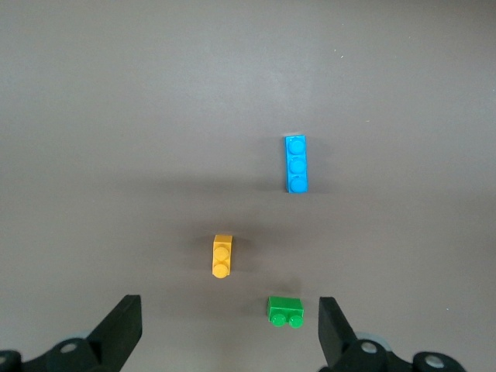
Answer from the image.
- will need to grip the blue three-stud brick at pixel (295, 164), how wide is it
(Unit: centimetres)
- 3.6 centimetres
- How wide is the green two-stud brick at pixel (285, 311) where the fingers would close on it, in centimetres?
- 6.7 centimetres
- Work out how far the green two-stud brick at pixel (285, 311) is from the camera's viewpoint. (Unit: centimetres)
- 55.0 centimetres
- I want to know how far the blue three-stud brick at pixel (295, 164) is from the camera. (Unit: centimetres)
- 48.0 centimetres
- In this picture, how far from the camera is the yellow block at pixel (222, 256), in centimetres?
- 51.1 centimetres
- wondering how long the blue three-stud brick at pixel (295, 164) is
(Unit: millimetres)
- 94 millimetres
